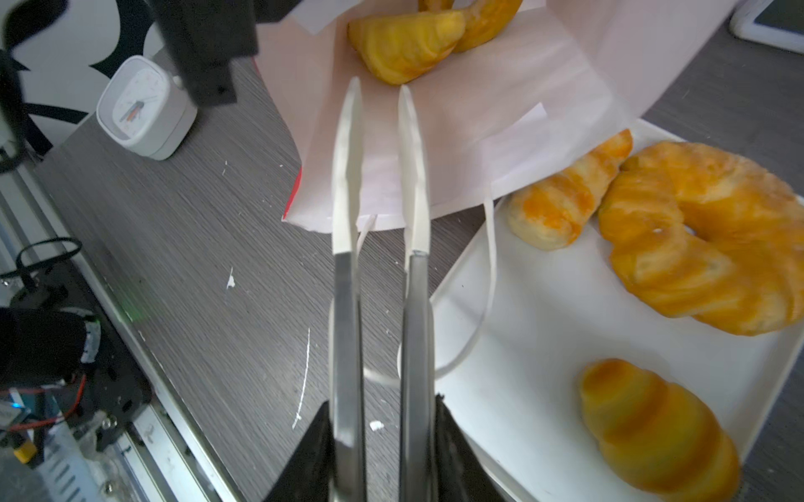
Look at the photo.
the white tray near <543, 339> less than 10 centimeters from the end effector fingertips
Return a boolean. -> False
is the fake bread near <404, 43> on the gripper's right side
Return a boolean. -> True
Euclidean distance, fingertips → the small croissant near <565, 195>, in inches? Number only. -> 8.0
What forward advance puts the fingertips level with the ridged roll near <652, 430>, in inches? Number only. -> 1.7
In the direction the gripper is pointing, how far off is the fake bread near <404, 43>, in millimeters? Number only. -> 178
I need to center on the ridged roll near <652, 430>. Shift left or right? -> right
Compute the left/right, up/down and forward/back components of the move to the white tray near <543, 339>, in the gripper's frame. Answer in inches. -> right 5.3 / down 2.9 / forward 4.4
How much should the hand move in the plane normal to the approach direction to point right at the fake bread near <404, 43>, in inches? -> right 0.7 / up 4.8
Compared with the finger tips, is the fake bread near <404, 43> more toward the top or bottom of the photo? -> Top
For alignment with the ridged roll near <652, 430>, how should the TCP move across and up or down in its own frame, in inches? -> right 6.5 / down 3.1
